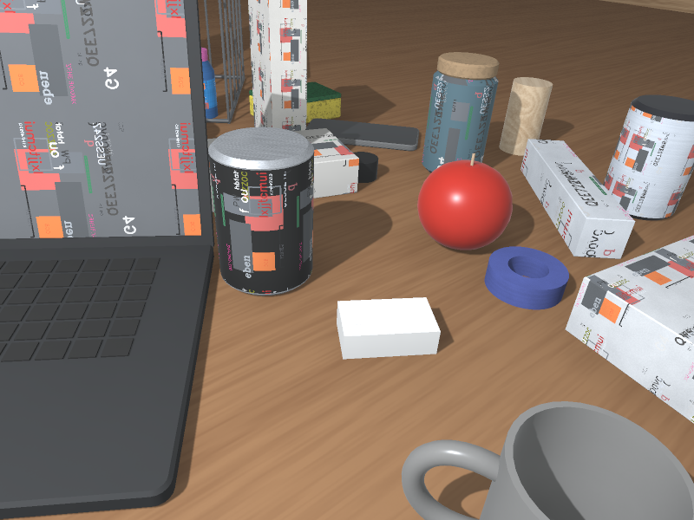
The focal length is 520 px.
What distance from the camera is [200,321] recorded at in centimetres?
35.9

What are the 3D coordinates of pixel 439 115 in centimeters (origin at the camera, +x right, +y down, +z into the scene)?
(10.0, -15.7, 56.9)

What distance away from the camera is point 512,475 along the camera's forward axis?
0.188 meters

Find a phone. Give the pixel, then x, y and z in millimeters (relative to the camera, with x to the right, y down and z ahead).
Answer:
[369,133], at (30, -167, 694)

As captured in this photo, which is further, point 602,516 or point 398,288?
point 398,288

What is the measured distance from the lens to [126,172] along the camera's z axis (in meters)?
0.408

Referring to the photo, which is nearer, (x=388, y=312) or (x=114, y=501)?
(x=114, y=501)

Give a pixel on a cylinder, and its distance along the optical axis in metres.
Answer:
(525,113), 0.648 metres

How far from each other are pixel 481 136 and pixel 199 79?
318 mm

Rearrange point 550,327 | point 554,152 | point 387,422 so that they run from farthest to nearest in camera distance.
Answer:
point 554,152 → point 550,327 → point 387,422

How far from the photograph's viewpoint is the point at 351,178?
0.548m

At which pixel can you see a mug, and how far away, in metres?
(562, 470), 0.237 metres

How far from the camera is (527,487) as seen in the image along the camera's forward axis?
246mm

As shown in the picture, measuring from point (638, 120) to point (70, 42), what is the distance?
0.496 meters

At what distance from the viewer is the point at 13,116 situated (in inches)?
15.17

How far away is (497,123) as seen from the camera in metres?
0.783

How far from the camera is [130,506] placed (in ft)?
0.824

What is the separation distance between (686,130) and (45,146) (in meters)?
0.549

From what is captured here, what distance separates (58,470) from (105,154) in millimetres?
239

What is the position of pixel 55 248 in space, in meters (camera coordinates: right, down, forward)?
(-0.234, -0.009, 0.421)
